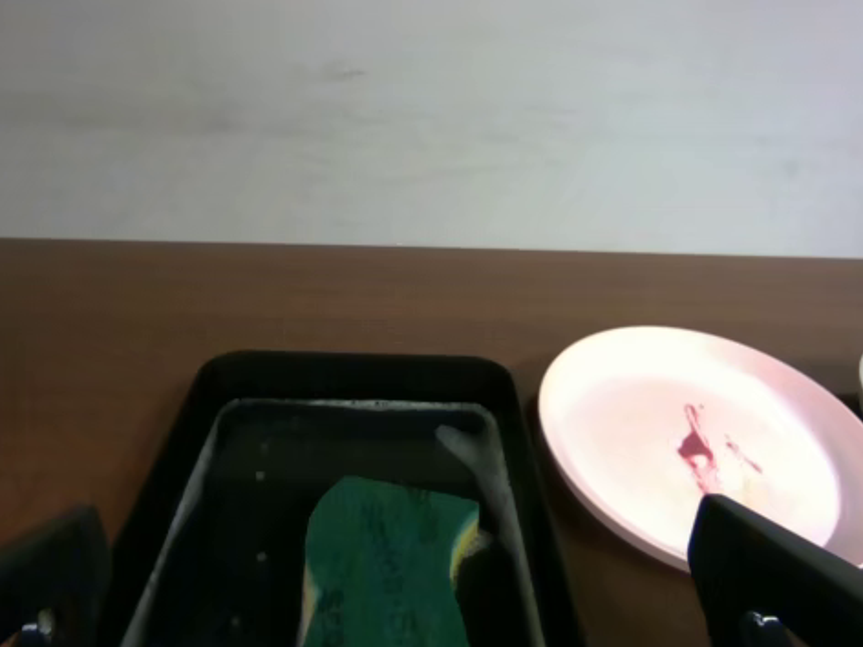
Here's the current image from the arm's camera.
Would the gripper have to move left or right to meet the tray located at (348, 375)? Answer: left
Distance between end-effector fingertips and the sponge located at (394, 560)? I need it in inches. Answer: 7
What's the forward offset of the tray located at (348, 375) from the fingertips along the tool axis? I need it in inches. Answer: 10
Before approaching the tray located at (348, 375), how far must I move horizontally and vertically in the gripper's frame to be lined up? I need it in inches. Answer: 1 to the left and 5 down
